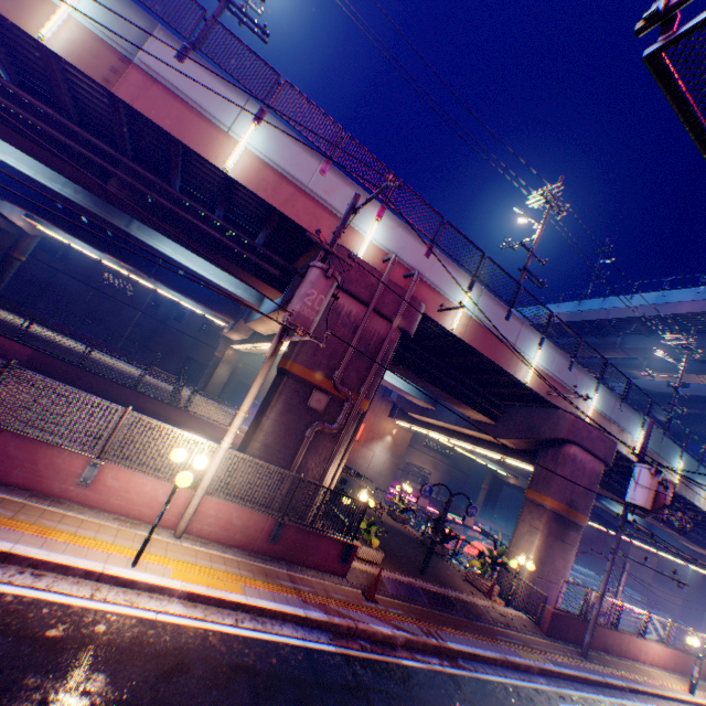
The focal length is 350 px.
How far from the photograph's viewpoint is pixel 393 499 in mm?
22125

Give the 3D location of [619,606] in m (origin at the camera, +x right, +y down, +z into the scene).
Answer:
(12.05, 11.45, 15.97)

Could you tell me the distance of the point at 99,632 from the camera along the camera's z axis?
5.16m

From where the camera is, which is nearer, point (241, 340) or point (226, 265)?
point (226, 265)

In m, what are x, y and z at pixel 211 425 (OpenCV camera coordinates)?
(-7.54, 3.84, 18.78)

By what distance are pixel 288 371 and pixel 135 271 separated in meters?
28.1

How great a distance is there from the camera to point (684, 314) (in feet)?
99.4

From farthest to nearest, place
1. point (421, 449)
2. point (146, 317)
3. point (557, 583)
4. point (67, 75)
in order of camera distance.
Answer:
point (421, 449)
point (146, 317)
point (557, 583)
point (67, 75)

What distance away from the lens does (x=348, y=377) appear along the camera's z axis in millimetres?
11914

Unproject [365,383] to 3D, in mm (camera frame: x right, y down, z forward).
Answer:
(429, 1026, 11938)

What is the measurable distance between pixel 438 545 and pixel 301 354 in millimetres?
13477

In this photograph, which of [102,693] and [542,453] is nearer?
[102,693]

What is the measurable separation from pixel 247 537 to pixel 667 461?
85.2ft

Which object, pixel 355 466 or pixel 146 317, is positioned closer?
pixel 355 466

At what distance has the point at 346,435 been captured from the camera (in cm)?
1202

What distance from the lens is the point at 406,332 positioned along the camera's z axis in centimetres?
1285

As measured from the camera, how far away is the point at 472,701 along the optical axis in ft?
25.8

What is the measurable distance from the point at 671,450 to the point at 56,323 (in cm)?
5011

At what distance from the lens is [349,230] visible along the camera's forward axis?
1270 cm

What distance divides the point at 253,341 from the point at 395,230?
16.2m

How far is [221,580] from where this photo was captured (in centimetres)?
741

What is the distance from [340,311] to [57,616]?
9.28m

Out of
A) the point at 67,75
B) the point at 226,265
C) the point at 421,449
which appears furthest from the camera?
the point at 421,449
